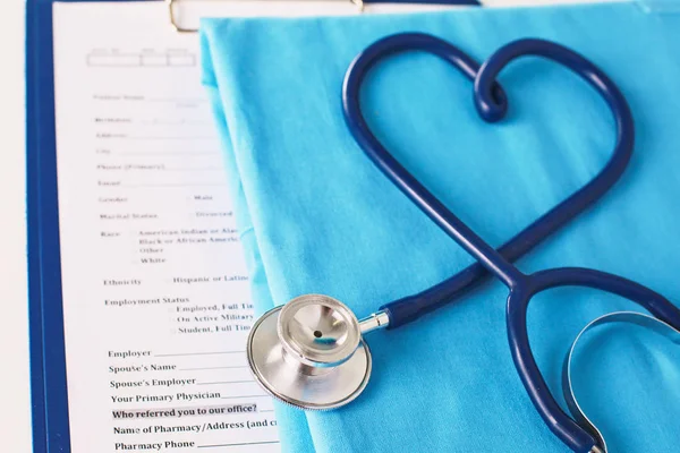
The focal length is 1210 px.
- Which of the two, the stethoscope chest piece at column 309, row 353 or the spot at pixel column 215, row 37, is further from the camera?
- The spot at pixel column 215, row 37
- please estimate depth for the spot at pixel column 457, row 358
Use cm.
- 44.8 centimeters
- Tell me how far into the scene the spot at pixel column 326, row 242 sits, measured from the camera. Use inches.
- 18.3 inches
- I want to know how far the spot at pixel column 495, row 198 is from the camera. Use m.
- 0.491 meters
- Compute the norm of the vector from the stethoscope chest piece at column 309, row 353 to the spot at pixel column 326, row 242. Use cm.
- 6.1 centimeters
